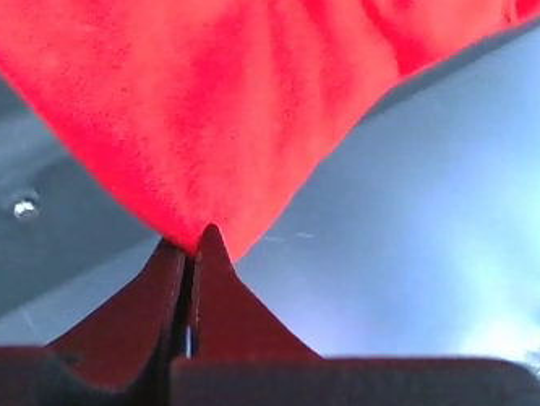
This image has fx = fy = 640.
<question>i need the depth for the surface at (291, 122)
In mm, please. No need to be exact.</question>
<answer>180 millimeters</answer>
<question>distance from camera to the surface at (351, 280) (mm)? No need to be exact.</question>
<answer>370 millimeters</answer>
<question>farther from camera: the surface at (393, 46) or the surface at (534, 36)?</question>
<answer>The surface at (534, 36)</answer>
